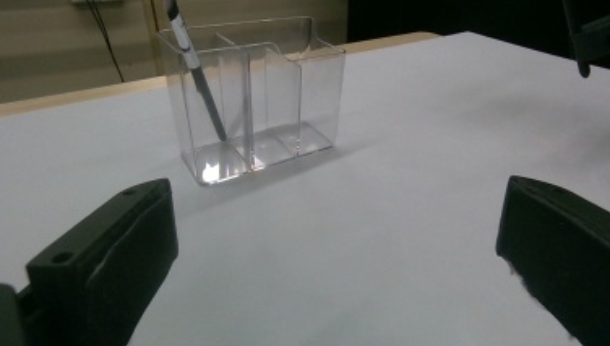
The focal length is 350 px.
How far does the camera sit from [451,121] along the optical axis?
37.4 cm

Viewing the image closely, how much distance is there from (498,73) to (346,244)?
1.345 feet

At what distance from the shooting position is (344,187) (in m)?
0.274

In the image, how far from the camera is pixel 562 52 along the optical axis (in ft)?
3.215

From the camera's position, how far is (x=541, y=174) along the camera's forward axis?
0.298 meters

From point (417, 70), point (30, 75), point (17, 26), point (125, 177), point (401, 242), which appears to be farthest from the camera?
point (30, 75)

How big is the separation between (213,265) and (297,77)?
142 millimetres

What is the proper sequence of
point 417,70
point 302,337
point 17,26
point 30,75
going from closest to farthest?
point 302,337 < point 417,70 < point 17,26 < point 30,75

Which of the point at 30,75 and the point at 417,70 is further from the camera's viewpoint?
the point at 30,75

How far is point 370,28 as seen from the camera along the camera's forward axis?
4.931 feet

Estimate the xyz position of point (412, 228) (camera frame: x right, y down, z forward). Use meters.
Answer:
(0.073, 0.038, 0.240)

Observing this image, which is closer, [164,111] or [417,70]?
[164,111]

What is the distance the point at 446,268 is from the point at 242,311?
12.2cm

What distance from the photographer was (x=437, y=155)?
0.317 meters

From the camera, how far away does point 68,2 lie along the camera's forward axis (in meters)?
1.149

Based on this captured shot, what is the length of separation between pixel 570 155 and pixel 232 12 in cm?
148.5

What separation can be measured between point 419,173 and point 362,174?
4.8 centimetres

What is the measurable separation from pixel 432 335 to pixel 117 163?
0.260 m

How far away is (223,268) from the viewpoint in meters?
0.206

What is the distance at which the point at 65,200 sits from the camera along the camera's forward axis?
0.814 ft

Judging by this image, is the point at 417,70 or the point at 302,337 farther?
the point at 417,70

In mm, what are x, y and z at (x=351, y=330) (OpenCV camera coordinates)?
(23, 79, 178)

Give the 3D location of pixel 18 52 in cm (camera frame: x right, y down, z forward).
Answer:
(-94.2, -39.5, 113.7)
